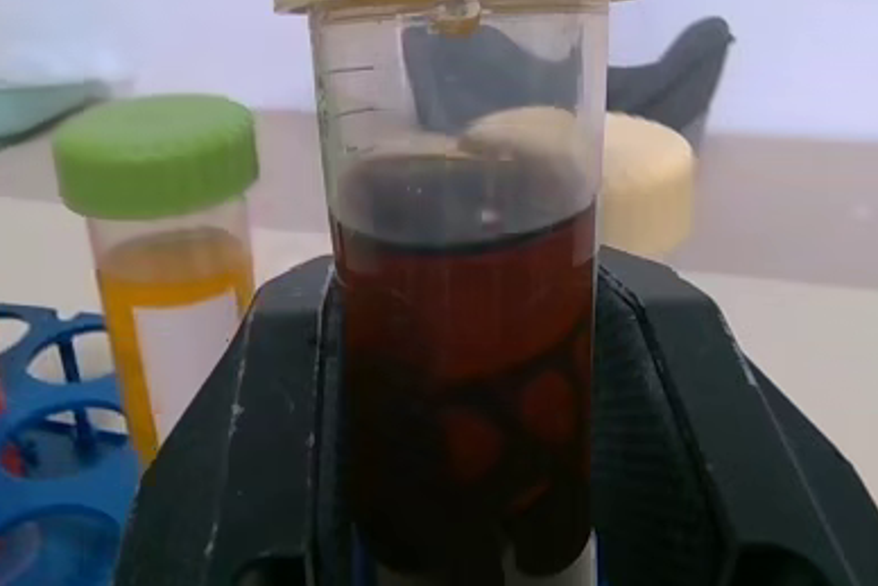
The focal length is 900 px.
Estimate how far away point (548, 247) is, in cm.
7.3
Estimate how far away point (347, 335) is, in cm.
8.0
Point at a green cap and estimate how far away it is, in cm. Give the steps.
Position in the image: (164, 154)
Edges: (58, 169), (253, 145)
Span in the image = sqrt((253 - 58)^2 + (169 - 145)^2) = 196 px
Physical span ≈ 3.3 cm
Depth = focal length * physical span / span in the image = 900 * 3.3 / 196 = 15.2 cm
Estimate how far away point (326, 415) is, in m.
0.067
